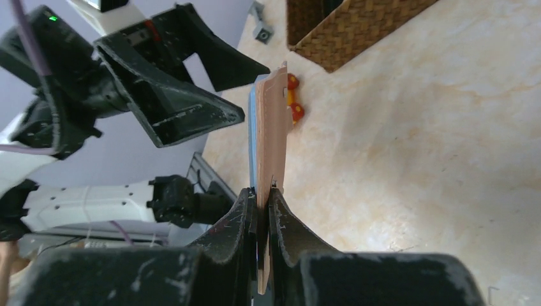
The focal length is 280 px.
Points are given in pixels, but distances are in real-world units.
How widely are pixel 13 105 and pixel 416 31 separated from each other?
0.793 m

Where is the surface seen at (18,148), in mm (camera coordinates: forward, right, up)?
(318, -294, 7)

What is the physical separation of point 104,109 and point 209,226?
380 mm

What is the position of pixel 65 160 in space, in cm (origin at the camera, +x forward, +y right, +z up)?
(68.4, -51.5, -1.5)

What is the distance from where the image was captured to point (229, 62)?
1.015 ft

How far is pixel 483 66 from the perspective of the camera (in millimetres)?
241

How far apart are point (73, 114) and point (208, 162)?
1.481 feet

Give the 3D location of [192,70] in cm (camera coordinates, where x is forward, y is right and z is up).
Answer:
(76.1, -21.7, 23.4)

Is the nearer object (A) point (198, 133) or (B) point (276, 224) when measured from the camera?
(B) point (276, 224)

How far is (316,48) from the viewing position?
357 millimetres

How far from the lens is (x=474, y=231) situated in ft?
0.721

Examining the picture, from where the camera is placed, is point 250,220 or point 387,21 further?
point 387,21

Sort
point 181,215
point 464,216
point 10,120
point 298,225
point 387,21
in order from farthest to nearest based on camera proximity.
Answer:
point 10,120 → point 181,215 → point 387,21 → point 464,216 → point 298,225

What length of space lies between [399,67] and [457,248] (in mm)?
197

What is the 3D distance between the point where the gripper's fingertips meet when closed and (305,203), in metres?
0.254

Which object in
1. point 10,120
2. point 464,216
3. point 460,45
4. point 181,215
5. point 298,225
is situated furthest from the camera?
point 10,120

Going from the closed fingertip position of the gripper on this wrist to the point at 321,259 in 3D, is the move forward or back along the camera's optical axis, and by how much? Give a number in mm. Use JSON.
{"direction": "back", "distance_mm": 116}

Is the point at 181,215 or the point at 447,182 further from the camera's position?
the point at 181,215

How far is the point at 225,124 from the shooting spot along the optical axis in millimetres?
243

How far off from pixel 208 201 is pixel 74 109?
307 millimetres

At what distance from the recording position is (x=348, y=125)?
35.8 cm

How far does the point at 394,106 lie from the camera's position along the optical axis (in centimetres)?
30.7

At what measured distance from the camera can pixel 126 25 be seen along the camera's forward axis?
0.820 ft

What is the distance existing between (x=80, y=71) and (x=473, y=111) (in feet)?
1.225

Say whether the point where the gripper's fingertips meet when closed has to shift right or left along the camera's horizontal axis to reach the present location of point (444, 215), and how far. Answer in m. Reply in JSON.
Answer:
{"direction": "right", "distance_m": 0.157}

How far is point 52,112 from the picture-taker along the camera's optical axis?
279 millimetres

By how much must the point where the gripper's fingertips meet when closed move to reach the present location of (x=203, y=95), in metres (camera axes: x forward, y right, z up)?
(0.078, -0.051, 0.069)
